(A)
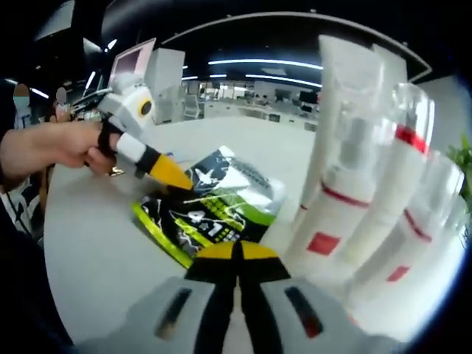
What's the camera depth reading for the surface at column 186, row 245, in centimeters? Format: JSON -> {"estimate_cm": 11.9}
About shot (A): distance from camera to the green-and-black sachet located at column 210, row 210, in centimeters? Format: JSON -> {"estimate_cm": 15.0}
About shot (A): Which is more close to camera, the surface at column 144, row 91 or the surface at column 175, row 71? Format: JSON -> {"estimate": "surface at column 144, row 91"}
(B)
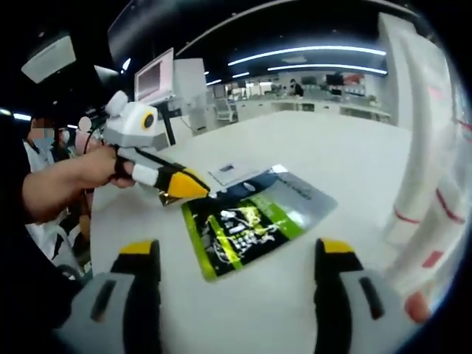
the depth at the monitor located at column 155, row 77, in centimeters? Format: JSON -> {"estimate_cm": 55.8}
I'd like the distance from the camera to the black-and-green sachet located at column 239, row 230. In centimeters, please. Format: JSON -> {"estimate_cm": 14.9}
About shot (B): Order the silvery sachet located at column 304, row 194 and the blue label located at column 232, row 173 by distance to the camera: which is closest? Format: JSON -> {"estimate": "silvery sachet"}
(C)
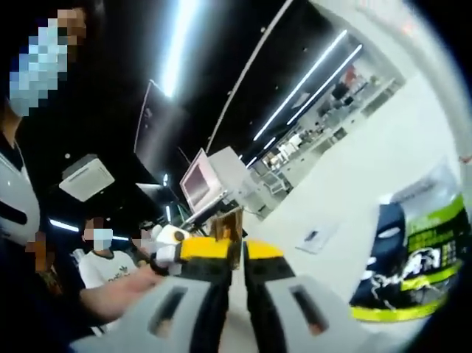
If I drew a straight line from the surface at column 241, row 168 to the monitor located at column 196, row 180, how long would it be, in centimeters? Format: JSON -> {"estimate_cm": 411.9}
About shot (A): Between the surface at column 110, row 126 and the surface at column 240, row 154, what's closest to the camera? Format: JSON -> {"estimate": "surface at column 110, row 126"}
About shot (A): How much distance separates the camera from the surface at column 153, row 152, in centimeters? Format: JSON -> {"estimate_cm": 15.0}
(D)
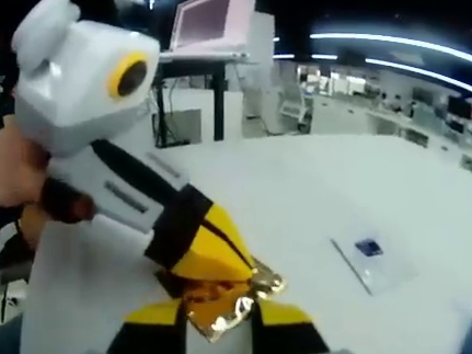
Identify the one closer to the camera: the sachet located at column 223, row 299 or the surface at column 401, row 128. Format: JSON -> {"estimate": "sachet located at column 223, row 299"}
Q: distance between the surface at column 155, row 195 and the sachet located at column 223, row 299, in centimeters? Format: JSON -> {"estimate_cm": 7.4}
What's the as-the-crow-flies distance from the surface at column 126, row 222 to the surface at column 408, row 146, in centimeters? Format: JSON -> {"estimate_cm": 89.8}
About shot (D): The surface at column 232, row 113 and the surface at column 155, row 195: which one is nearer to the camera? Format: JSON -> {"estimate": "surface at column 155, row 195"}
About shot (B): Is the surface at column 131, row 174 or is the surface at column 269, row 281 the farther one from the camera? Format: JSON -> {"estimate": "surface at column 131, row 174"}
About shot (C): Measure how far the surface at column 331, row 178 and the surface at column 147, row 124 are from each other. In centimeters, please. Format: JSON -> {"estimate_cm": 94.1}
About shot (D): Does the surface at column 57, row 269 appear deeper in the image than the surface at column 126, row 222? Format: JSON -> {"estimate": true}
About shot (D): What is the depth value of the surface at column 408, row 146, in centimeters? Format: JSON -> {"estimate_cm": 66.6}
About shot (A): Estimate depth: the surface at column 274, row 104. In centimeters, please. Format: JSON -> {"estimate_cm": 425.7}
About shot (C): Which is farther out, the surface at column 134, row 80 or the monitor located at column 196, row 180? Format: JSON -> {"estimate": "surface at column 134, row 80"}
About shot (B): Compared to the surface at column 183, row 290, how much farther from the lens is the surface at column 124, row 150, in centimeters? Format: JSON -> {"estimate_cm": 6.8}
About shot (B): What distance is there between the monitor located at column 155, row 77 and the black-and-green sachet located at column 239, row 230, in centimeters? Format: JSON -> {"estimate_cm": 76.1}
